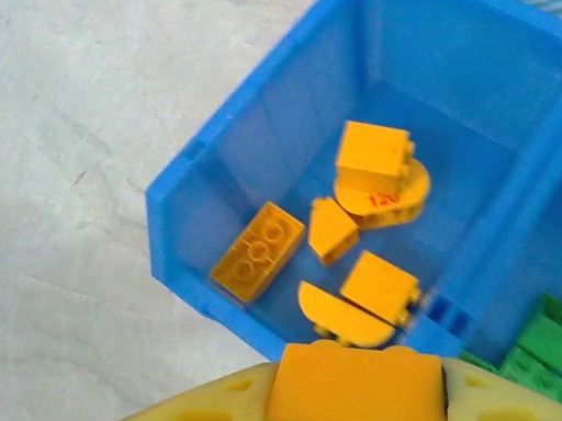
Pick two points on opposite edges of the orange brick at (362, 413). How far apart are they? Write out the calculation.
True size ≈ 2.9 cm
Opposite edges: (267, 413), (446, 413)
Size in the image = 446 − 267 = 179 px
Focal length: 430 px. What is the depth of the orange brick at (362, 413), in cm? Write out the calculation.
Depth = focal length × true size / size in the image = 430 × 2.9 / 179 = 7.0 cm
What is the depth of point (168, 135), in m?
0.350
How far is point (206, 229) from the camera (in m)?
0.258
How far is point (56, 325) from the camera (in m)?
0.303
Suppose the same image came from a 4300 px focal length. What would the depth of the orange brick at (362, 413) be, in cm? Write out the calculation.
Depth = focal length × true size / size in the image = 4300 × 2.9 / 179 = 69.7 cm
